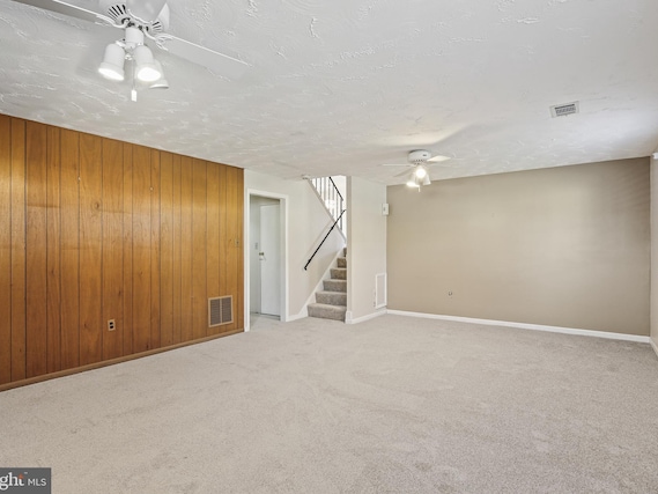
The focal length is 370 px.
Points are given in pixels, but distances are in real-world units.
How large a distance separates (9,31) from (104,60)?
2.24 feet

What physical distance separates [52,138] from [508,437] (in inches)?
182

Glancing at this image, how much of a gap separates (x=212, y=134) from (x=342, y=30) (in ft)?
7.27

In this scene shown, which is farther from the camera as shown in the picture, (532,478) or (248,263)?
(248,263)

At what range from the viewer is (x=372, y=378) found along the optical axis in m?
3.45

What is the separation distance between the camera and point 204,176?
4.93 m

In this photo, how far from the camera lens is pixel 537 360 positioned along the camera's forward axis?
13.0 feet

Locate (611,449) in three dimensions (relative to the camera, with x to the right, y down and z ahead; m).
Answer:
(1.76, 1.26, 2.22)

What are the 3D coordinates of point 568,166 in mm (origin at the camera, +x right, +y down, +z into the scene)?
(3401, -1150, 5087)

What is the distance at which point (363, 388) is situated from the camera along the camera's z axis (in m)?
3.24

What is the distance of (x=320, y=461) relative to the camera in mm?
2161

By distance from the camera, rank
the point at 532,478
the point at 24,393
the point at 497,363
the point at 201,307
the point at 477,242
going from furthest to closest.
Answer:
the point at 477,242 > the point at 201,307 > the point at 497,363 > the point at 24,393 > the point at 532,478

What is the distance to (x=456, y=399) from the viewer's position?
297 centimetres

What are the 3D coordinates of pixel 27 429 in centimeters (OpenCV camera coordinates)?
(-208, 126, 260)

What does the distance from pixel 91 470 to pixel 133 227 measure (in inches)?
107

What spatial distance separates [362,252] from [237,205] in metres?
2.16

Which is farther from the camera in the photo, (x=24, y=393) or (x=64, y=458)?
(x=24, y=393)

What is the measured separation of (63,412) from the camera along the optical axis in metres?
2.86

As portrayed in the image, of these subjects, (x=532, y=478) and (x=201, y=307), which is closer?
(x=532, y=478)

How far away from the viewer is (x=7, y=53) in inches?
87.7

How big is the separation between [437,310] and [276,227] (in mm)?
3130

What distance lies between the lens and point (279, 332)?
5356 mm

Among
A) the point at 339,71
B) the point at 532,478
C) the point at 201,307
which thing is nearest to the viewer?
the point at 532,478
